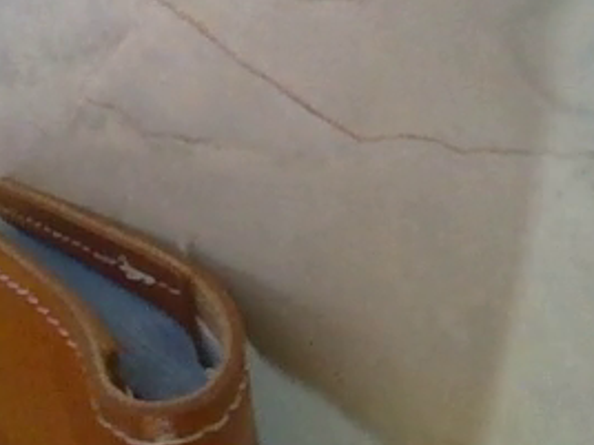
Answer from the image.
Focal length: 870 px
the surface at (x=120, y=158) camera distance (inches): 4.2
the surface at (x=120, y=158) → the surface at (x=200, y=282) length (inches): 0.8
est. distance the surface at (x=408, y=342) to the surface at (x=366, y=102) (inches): 0.9
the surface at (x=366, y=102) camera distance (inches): 3.0
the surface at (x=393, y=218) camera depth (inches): 3.1
